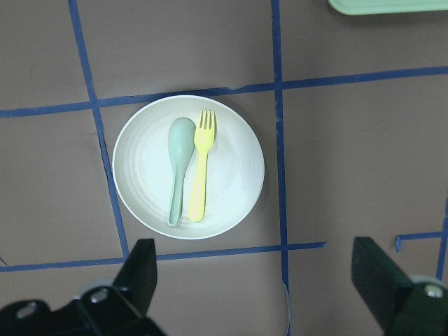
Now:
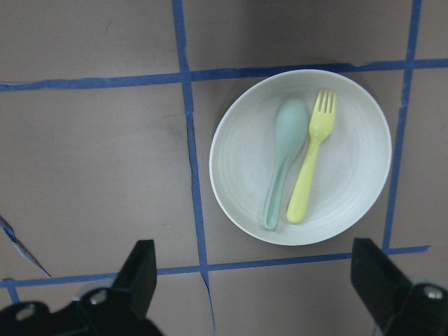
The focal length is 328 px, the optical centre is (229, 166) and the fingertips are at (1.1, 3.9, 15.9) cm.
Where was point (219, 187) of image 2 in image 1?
[127, 192]
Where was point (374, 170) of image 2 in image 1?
[254, 174]
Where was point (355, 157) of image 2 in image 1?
[239, 164]
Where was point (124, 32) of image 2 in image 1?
[45, 72]
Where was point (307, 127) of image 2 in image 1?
[193, 140]
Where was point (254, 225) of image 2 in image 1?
[160, 223]
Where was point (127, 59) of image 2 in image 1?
[49, 93]
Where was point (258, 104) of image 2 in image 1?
[152, 123]
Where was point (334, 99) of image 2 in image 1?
[212, 117]
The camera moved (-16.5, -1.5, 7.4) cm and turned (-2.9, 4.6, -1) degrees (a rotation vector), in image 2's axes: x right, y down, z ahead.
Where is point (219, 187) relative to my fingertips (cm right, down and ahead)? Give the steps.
In image 1: (127, 192)
Lens distortion: small
Without the rotation = (127, 192) rotated by (2.9, -4.6, 1) degrees = (97, 174)
Shift in x = 97 - 219 = -122 px
Pixels from centre = 97 - 229 = -132 px
Depth = (focal length * move right - pixels from centre * move ahead) / shift = (328 * (-16.5) - (-132) * 7.4) / (-122) = (-5412 - (-976.8)) / (-122) = -4435.2 / (-122) = 36.4 cm
Right of the camera = (x - centre x) * depth / focal length = (219 - 229) * 36.4 / 328 = -1.1 cm
Down from the camera = (y - centre y) * depth / focal length = (187 - 166) * 36.4 / 328 = 2.3 cm
From the fingertips = (right, down, depth) - fingertips = (-1.1, 2.3, 36.4) - (1.1, 3.9, 15.9) = (-2.2, -1.6, 20.5) cm
Is that point where the fingertips would close? no
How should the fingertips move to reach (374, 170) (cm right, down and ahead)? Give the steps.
In image 1: (254, 174)
Lens distortion: small
Without the rotation = (254, 174) rotated by (2.9, -4.6, 1) degrees = (228, 158)
Shift in x = 228 - 374 = -146 px
Pixels from centre = 228 - 229 = -1 px
Depth = (focal length * move right - pixels from centre * move ahead) / shift = (328 * (-16.5) - (-1) * 7.4) / (-146) = (-5412 - (-7.4)) / (-146) = -5404.6 / (-146) = 37.0 cm
Right of the camera = (x - centre x) * depth / focal length = (374 - 229) * 37.0 / 328 = 16.4 cm
Down from the camera = (y - centre y) * depth / focal length = (170 - 166) * 37.0 / 328 = 0.5 cm
From the fingertips = (right, down, depth) - fingertips = (16.4, 0.5, 37.0) - (1.1, 3.9, 15.9) = (15.3, -3.4, 21.1) cm
Is that point where the fingertips would close? no
